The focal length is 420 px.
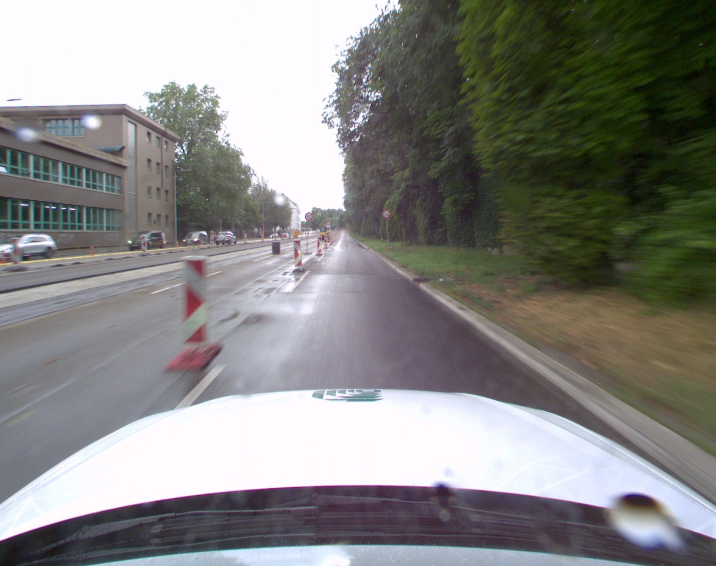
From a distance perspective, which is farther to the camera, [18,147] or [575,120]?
[18,147]

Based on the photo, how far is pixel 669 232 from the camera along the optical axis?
5.40 m

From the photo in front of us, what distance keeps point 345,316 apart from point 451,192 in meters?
14.3

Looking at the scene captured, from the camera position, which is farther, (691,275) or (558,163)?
(558,163)

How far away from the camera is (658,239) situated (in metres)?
5.89

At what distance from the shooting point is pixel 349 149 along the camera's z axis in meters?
28.6

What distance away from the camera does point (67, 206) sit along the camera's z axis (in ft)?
126

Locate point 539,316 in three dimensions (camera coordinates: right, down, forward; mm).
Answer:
(2738, 474, 6606)

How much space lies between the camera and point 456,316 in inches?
306

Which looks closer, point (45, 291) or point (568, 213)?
point (568, 213)

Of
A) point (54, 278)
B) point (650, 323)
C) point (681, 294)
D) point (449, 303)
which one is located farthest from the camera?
point (54, 278)

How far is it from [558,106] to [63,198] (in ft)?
145

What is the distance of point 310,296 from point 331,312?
2.02 metres

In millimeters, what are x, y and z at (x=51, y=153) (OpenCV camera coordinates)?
(-27673, -11466, 35712)

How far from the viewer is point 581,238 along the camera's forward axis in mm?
7261

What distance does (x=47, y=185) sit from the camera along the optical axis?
116 feet

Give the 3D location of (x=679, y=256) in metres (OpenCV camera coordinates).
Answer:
(4.01, -0.34, 5.45)

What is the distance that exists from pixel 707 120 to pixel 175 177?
217ft

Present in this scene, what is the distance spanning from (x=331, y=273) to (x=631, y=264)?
33.9 feet

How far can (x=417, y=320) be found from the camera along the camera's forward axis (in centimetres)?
715

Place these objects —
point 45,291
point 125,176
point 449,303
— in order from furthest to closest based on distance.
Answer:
1. point 125,176
2. point 45,291
3. point 449,303

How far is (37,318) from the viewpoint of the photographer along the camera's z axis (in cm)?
712

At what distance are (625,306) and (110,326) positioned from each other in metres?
7.76
